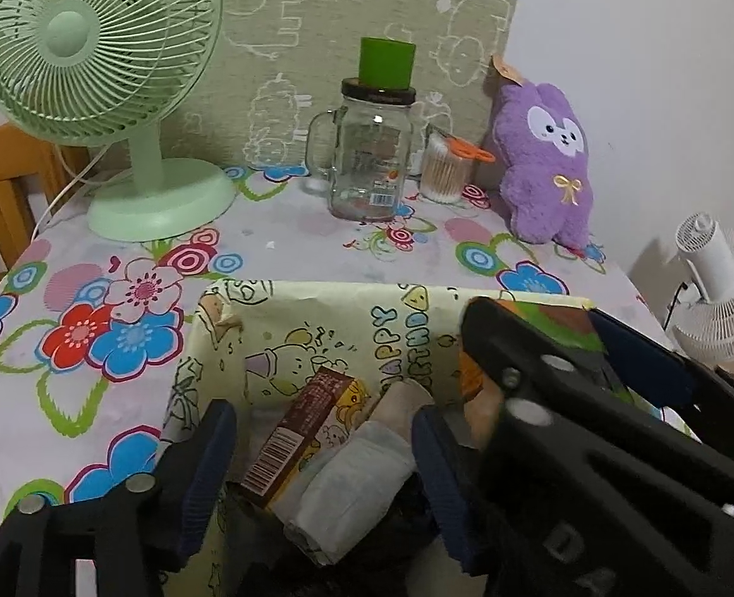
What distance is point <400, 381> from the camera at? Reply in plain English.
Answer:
7.5 in.
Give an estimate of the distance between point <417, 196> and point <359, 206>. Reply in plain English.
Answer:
Around 4.5 in.
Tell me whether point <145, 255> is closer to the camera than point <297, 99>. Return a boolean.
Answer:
True
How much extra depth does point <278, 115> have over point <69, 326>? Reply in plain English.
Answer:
8.2 in, approximately.
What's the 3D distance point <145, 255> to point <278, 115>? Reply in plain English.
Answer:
It comes to 9.8 in.
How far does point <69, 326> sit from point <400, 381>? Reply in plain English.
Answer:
~9.7 in
